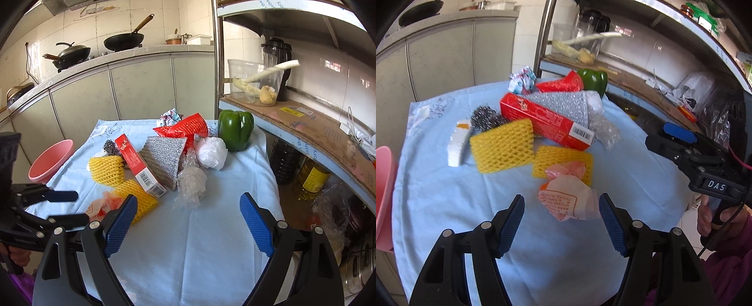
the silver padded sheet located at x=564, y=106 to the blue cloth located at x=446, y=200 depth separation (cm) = 9.5
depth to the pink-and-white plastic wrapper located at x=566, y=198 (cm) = 12.9
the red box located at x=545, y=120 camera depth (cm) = 17.6
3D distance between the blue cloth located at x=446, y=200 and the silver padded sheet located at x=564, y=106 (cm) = 21.7
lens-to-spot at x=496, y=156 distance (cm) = 15.2
